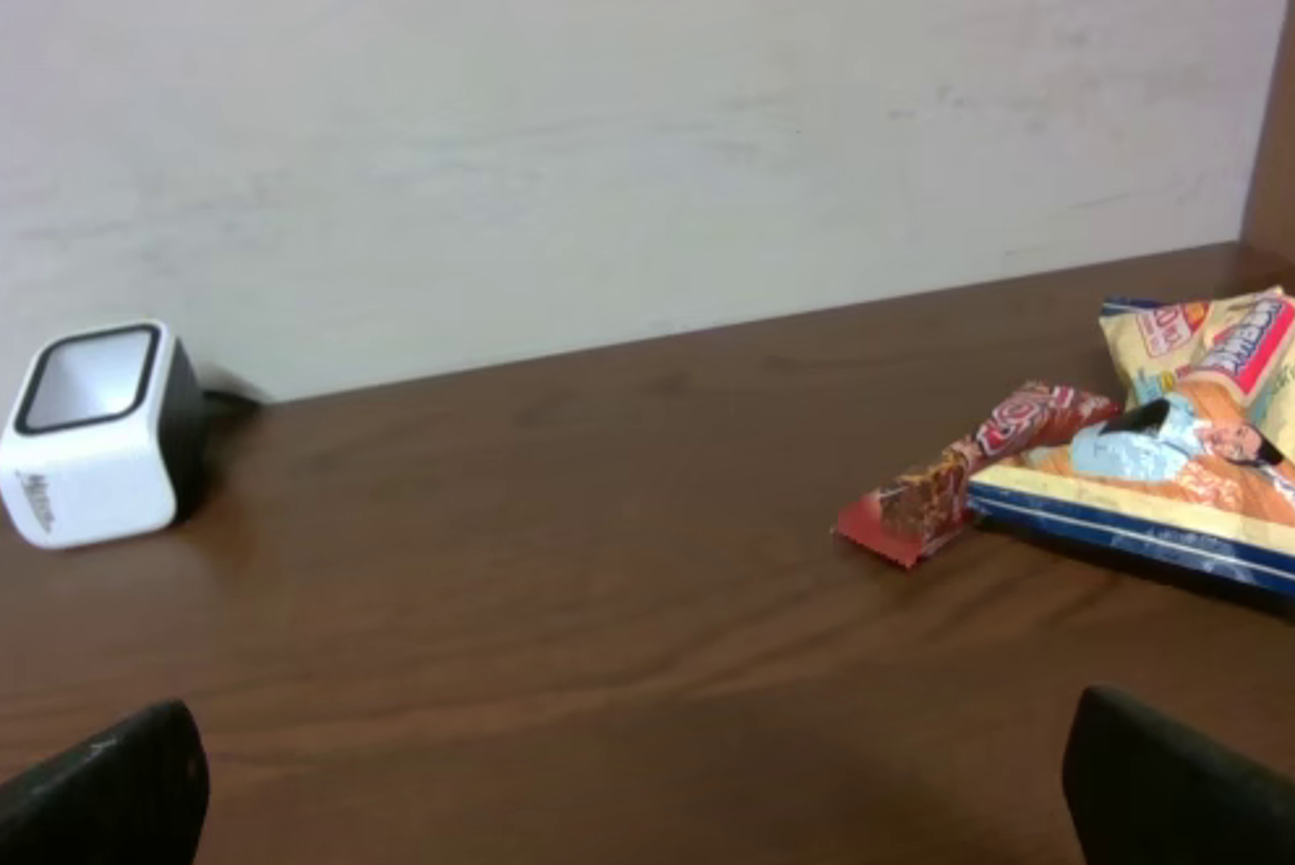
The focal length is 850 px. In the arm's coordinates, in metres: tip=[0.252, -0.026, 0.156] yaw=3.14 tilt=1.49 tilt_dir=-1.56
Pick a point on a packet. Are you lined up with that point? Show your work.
Packet: pixel (904, 521)
Going straight down, the gripper lands: below the picture
Gap right in the picture ≈ 0.102 m
Gap up in the picture ≈ 0.243 m
Picture right, in the arm's axes = (cos(yaw), sin(yaw)) = (cos(3.14), sin(3.14)) = (-1.000, 0.002)
Picture up, in the arm's axes = (-sin(yaw), cos(yaw)) = (-0.002, -1.000)
Move = gap right × picture right + gap up × picture up = 0.102 × (-1.000, 0.002) + 0.243 × (-0.002, -1.000) = (-0.102, -0.243) m
Goal = tip + move = (0.252, -0.026) + (-0.102, -0.243) = (0.150, -0.269) m
Length of the move = √((-0.102)² + (-0.243)²) = 0.264 m
Lined up (within 0.02 m)? 0.264 ≥ 0.02, so no
